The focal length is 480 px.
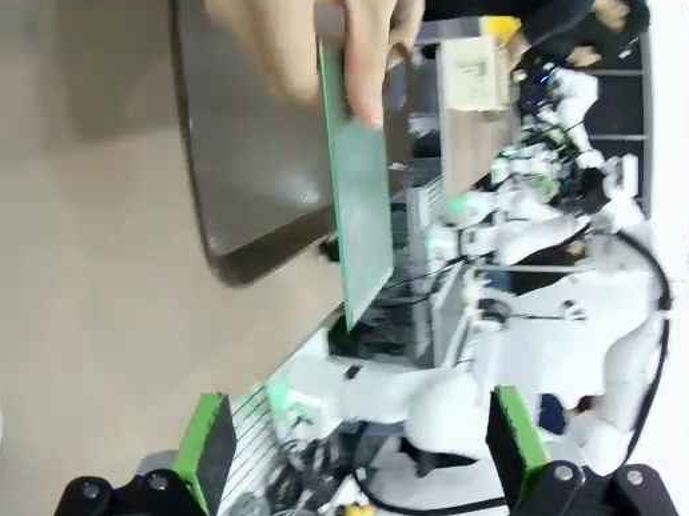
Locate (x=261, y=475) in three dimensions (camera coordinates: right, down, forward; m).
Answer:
(-0.182, 0.469, 0.958)

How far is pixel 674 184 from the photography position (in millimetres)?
4495

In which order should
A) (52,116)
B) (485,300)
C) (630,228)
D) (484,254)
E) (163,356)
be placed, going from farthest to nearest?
1. (485,300)
2. (484,254)
3. (630,228)
4. (163,356)
5. (52,116)

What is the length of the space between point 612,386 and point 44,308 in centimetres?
93.0

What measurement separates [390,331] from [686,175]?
4.270m

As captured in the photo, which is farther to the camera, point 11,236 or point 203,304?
point 203,304

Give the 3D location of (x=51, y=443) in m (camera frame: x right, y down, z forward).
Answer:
(-0.287, 0.181, 0.386)

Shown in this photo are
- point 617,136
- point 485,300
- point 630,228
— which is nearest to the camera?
point 630,228

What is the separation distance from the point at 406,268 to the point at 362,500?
103.1cm

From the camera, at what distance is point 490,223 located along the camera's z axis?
9.118 ft

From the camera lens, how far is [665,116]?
14.143 ft

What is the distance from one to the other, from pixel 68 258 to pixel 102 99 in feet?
0.537

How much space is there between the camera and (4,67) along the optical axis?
1.064 ft

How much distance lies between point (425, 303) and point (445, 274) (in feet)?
0.674

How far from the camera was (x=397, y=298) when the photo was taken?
228.1cm

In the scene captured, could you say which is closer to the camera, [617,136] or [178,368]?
[178,368]

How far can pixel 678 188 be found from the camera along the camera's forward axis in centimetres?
448.3

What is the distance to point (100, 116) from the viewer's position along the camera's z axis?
0.433 meters

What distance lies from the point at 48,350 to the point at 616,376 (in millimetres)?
920

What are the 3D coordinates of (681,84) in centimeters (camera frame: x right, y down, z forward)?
(366.3, -189.1, 409.6)

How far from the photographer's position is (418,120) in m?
1.815

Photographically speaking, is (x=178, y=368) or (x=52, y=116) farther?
(x=178, y=368)

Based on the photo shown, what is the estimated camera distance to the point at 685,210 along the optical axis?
4.507m
